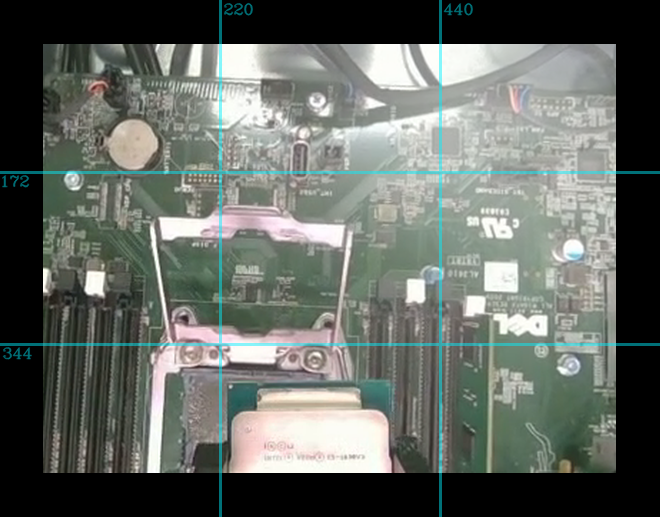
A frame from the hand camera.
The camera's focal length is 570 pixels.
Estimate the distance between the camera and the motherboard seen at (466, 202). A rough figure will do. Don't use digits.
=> Two hundred twenty-eight millimetres
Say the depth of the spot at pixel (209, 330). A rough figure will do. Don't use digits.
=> Two hundred seven millimetres
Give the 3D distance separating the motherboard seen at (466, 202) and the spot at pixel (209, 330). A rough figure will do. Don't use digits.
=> One hundred eleven millimetres
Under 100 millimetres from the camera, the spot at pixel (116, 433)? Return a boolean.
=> False
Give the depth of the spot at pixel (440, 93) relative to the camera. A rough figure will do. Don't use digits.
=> Two hundred twenty millimetres
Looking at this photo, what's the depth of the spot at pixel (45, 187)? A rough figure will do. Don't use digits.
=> Two hundred thirteen millimetres
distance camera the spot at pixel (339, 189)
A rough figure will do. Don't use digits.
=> Two hundred twenty-three millimetres
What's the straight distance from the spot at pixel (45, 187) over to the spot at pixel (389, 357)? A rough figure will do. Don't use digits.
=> One hundred forty-nine millimetres
